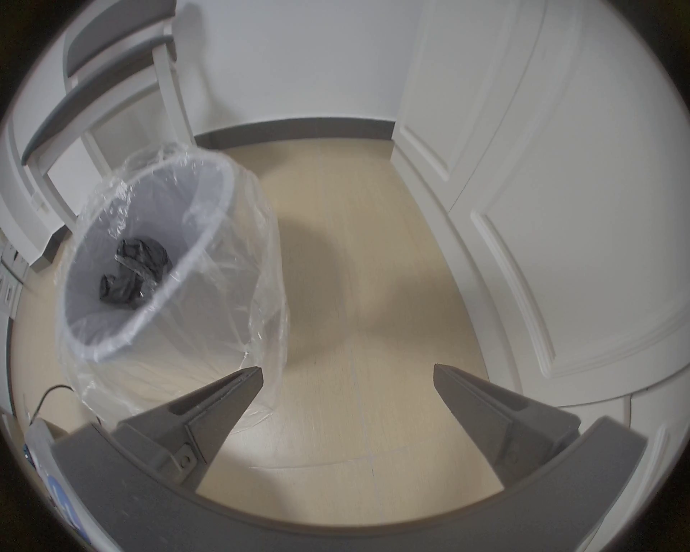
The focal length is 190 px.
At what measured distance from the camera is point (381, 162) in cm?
61.5

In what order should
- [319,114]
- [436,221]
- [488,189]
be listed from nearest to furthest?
[488,189], [436,221], [319,114]

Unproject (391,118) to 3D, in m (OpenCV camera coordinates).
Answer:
(0.200, -0.677, 0.632)

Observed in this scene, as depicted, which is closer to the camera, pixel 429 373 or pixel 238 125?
pixel 429 373

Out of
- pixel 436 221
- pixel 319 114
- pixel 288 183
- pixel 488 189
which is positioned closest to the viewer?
pixel 488 189

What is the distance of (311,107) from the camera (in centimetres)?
55.9

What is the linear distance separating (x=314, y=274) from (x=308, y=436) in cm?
28.5

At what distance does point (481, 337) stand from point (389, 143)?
843mm

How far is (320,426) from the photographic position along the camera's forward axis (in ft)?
0.771

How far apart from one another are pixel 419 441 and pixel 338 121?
39.42 inches

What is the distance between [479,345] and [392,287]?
0.725 feet

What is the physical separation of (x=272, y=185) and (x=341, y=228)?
10.58 inches

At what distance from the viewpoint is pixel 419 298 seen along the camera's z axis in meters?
0.358

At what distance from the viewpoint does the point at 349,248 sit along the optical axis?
40.2 centimetres

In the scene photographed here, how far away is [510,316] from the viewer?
0.754 ft

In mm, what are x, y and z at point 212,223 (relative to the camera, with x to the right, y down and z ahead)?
(-86, -34, 102)

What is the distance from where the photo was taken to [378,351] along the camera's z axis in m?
0.301

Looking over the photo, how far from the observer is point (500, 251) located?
245mm

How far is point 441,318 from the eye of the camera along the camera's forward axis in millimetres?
340

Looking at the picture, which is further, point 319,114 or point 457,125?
point 319,114

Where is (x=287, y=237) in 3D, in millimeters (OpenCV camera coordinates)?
(-128, -88, 403)

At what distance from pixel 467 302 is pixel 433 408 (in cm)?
22.1

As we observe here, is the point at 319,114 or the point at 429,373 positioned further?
the point at 319,114
